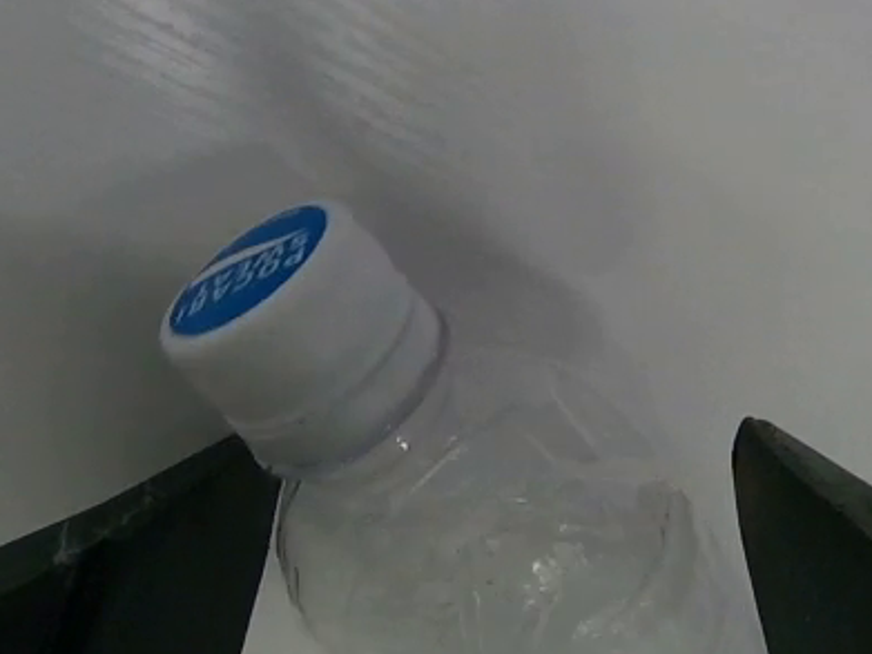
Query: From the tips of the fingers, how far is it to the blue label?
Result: 5.5 centimeters
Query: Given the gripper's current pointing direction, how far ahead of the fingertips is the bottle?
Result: 0.7 centimeters
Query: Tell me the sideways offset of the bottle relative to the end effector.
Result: right: 0.4 centimeters
